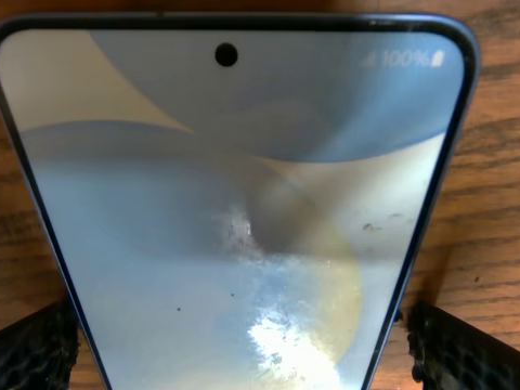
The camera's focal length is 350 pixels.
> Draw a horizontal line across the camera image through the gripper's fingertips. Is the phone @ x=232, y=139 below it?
no
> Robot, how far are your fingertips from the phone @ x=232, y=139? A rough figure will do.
5cm
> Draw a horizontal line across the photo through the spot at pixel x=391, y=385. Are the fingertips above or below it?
above
